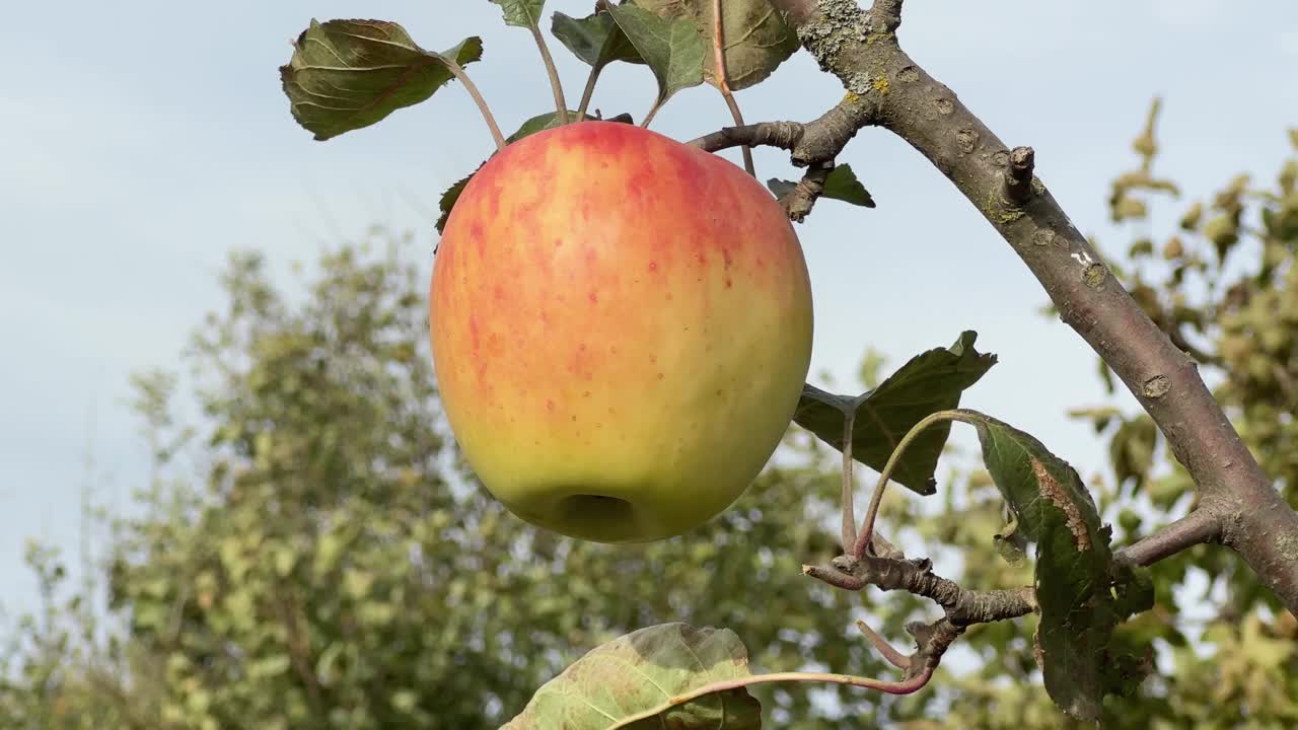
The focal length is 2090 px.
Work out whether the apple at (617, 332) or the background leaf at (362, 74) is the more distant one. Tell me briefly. The more distant is the background leaf.
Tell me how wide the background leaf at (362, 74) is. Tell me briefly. 22 mm, roughly.
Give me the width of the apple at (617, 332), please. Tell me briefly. I'd say 70 mm.
